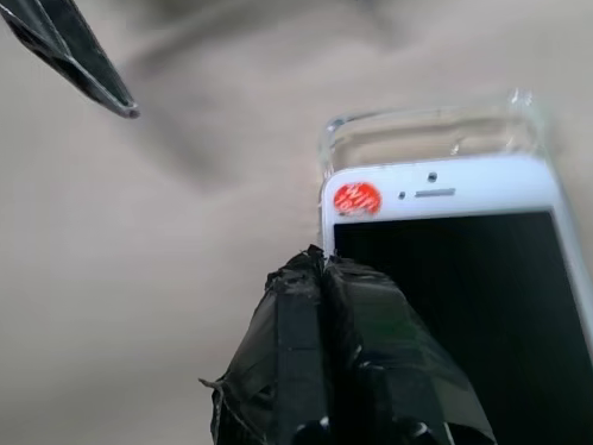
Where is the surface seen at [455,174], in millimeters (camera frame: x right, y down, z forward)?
(43, -13, 129)

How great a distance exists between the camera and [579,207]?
0.405 ft

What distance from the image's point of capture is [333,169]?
13.9 centimetres

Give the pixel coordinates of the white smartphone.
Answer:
(493, 299)

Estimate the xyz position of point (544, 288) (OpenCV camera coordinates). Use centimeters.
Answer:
(5.9, 1.6, 11.4)

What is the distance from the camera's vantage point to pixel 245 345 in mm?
69

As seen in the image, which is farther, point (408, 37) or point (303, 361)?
point (408, 37)

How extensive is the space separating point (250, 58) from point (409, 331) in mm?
124

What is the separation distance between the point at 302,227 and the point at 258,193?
18mm

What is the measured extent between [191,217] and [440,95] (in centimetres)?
8.4

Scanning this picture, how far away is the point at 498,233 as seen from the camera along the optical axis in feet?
0.399

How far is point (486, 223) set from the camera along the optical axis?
12.3 centimetres

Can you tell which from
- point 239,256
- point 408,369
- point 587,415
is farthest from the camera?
point 239,256

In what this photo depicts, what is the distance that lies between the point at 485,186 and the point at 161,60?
11.8 cm

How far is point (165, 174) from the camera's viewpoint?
0.481 ft

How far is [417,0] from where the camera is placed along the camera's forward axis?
0.534 feet

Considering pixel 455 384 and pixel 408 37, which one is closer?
pixel 455 384

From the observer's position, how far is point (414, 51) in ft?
0.504
